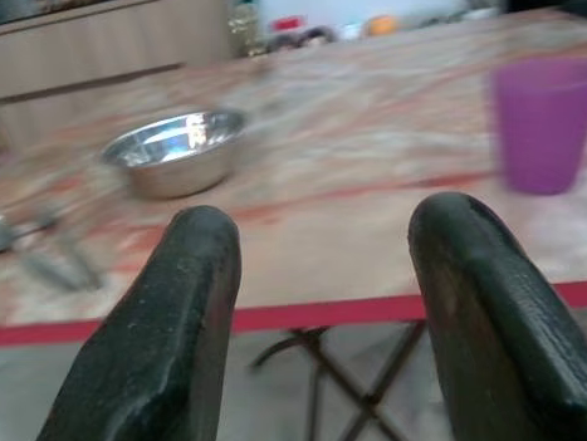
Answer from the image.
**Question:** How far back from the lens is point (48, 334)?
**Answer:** I'd estimate 0.336 meters.

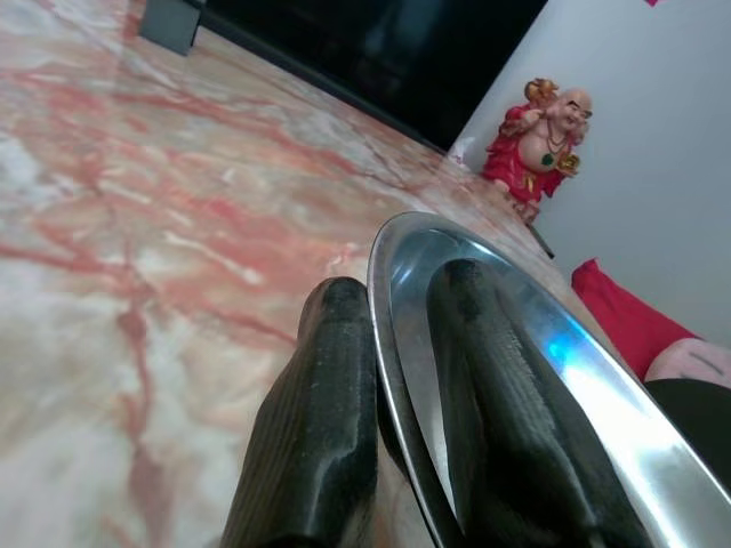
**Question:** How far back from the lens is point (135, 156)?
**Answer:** I'd estimate 0.370 meters.

